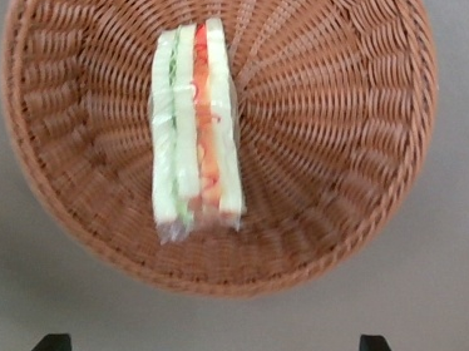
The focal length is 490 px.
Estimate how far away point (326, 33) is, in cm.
35.0
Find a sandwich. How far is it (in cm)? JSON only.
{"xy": [193, 130], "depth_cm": 28.9}
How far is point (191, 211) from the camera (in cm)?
27.3
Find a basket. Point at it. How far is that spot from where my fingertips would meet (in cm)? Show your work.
Where the fingertips would meet: pixel (219, 342), depth ≈ 16.3 cm
Basket: pixel (353, 44), depth ≈ 35.2 cm
Ahead = object depth - fingertip depth = 35.2 - 16.3 = 18.9 cm
Right of the fingertips ≈ 8.3 cm
Down from the fingertips ≈ -15.6 cm
Straight-line distance = sqrt(ahead^2 + right^2 + down^2) = sqrt(18.9^2 + 8.3^2 + (-15.6)^2) = 25.9 cm
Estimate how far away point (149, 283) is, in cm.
37.2
